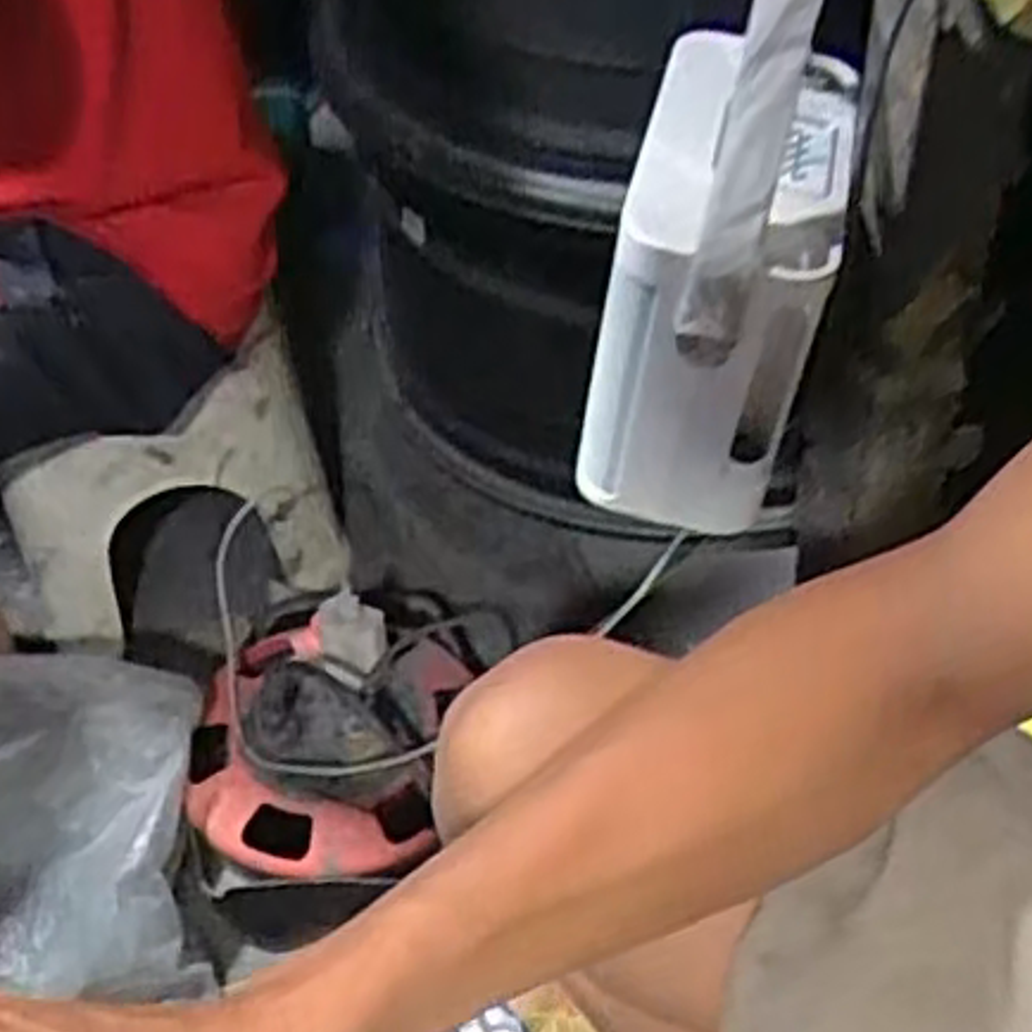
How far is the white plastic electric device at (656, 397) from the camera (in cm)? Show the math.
Edges: (815, 55), (696, 536)
True span ≈ 25.0 cm
Span in pixels = √((815 − 696)² + (536 − 55)²) = 496 px
Focal length ≈ 1340 px
Depth = focal length × true span ÷ span in pixels = 1340 × 25.0 ÷ 496 = 67.5 cm
